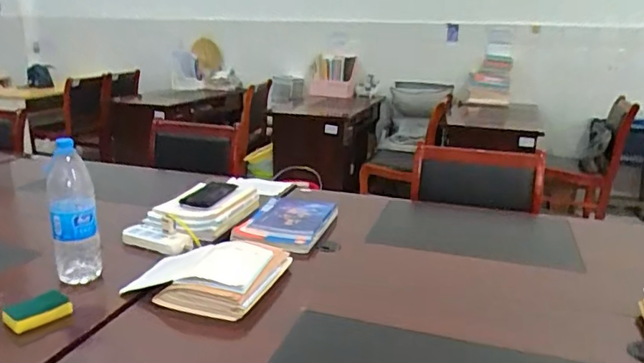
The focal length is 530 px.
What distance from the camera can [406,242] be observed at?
1.625 meters

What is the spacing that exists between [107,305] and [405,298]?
701mm

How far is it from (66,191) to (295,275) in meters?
0.556

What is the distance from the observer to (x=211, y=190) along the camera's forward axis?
5.708 ft

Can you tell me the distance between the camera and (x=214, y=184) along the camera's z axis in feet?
5.771

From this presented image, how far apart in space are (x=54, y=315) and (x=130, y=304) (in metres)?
0.138

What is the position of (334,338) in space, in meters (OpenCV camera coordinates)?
(0.023, 0.282, 0.953)

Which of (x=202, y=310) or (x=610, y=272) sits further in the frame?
(x=610, y=272)

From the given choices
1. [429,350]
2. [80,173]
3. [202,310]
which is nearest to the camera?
[429,350]

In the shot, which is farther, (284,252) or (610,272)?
(610,272)

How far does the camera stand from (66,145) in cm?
115.3

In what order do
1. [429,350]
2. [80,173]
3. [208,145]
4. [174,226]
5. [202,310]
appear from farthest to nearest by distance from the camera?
[208,145]
[174,226]
[80,173]
[202,310]
[429,350]

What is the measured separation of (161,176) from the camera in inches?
78.35

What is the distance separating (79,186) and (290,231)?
1.730 feet

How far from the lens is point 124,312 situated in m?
1.052

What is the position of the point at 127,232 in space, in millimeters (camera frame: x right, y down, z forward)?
(-520, 135, 1413)

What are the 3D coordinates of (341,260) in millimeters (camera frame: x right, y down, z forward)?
(49, 195, 1305)

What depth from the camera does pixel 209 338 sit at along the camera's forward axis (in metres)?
1.031

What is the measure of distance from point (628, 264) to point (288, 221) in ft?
3.016

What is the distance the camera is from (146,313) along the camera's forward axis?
3.494 ft

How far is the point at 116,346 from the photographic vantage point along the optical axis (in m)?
1.015

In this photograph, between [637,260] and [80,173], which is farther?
[637,260]

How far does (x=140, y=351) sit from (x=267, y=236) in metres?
0.477
